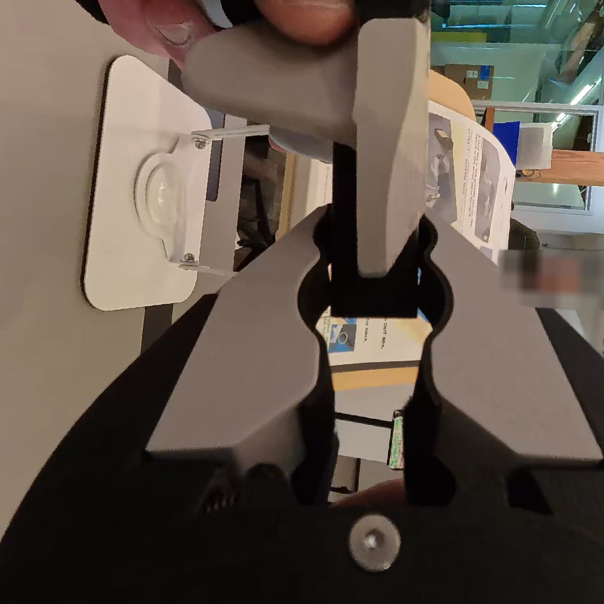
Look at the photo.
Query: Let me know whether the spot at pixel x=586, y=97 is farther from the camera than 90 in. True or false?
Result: true
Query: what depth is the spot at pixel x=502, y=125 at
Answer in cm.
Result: I'd estimate 145.8 cm.
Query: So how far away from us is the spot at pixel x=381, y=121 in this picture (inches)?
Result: Maybe 3.3 in.
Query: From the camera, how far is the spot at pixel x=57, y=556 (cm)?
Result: 6.1 cm, roughly.
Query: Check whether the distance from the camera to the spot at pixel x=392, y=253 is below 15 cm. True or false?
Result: true
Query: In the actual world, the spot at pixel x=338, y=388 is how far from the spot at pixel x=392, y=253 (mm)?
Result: Somewhere around 334 mm.
